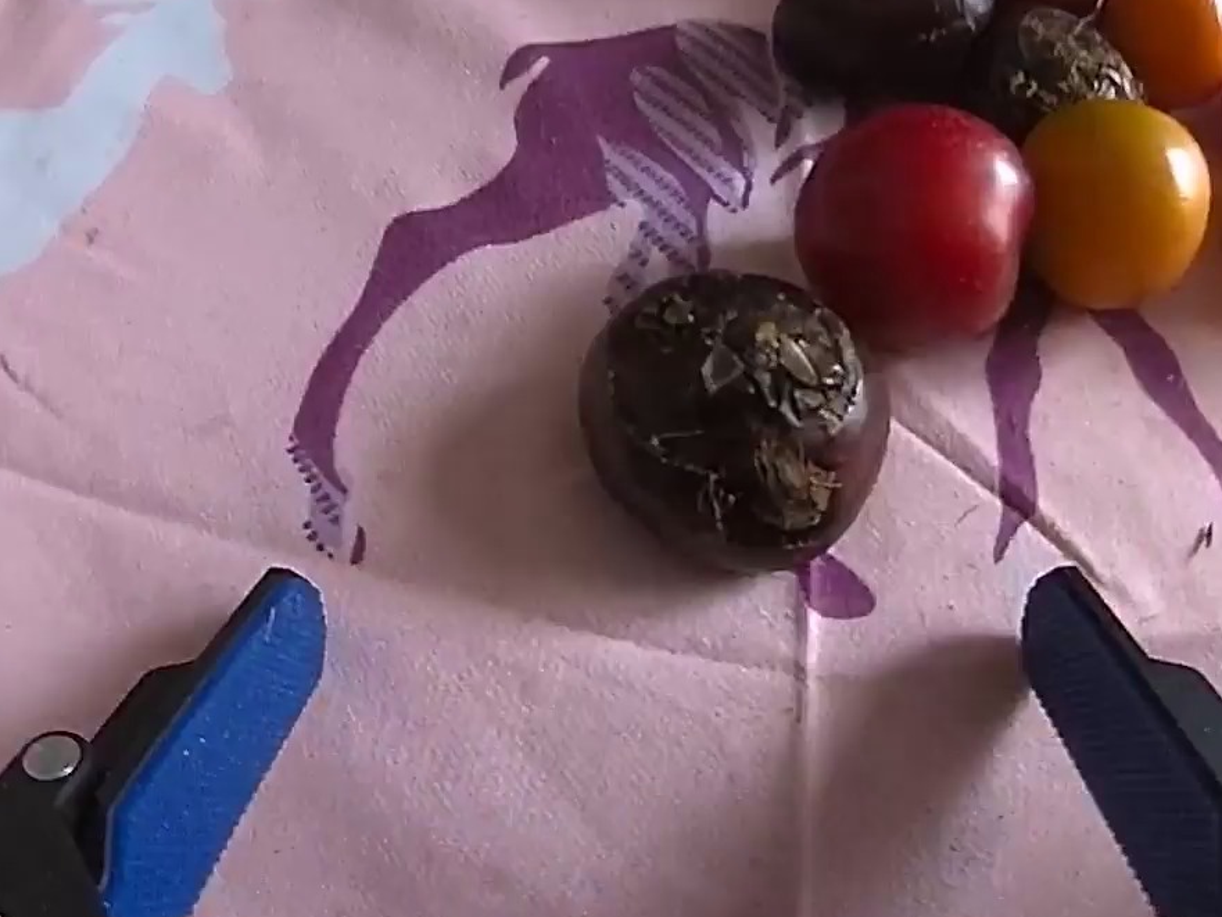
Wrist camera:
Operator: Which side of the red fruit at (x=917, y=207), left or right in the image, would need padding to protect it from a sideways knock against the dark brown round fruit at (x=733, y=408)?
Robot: Left
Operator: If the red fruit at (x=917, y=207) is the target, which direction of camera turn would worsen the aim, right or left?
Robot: Left
